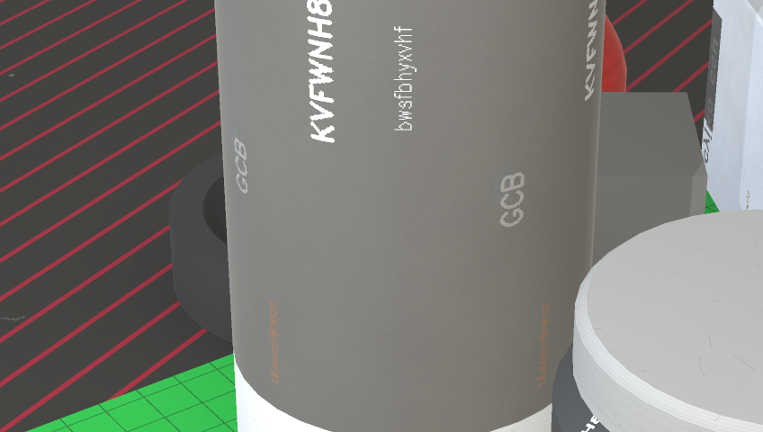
Operator: How far does pixel (621, 312) lie from the point of view of this shot, in inches? Just the number.
Robot: 13.8
Operator: What distance is pixel (633, 370) from the camera at, in inches? Just the number.
Robot: 13.1
Operator: Checking: how far is pixel (703, 103) from my camera right now, in inches? Just the number.
Robot: 27.4
Operator: Figure out the depth difference between pixel (216, 64) and the closer pixel (247, 93)
I need it in inches. Just the number.
Robot: 11.8
Operator: Find the distance between pixel (285, 49) and the camera. I need it in inches. Just the number.
Robot: 16.2
Operator: Looking at this photo, what's the depth of pixel (361, 429), in inches? Just the number.
Robot: 17.7
